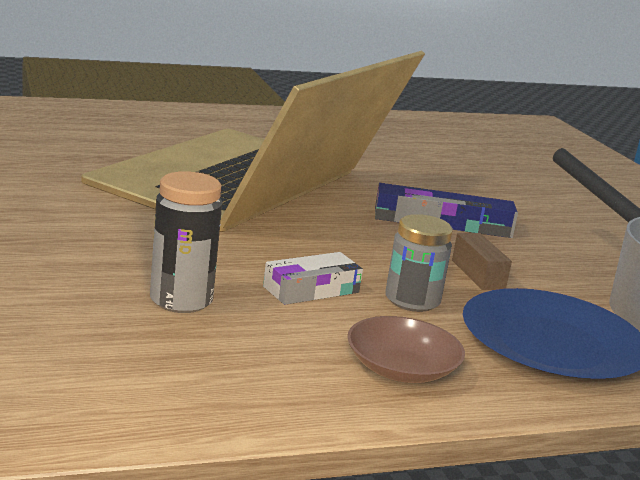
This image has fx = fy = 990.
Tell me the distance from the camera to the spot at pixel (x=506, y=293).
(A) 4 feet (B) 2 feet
A
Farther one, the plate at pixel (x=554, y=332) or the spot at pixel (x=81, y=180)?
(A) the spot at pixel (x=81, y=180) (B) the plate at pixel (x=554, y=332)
A
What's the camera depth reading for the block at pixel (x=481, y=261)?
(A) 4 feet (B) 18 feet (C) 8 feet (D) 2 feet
A
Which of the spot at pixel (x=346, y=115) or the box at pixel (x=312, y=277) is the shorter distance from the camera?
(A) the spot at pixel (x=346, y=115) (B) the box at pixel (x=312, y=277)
B
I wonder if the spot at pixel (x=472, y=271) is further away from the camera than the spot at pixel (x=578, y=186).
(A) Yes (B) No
B
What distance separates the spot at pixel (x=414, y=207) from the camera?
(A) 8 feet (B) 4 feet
B
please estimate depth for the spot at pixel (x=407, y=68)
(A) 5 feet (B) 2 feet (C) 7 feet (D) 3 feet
A
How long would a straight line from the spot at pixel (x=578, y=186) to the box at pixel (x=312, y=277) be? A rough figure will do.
2 feet.
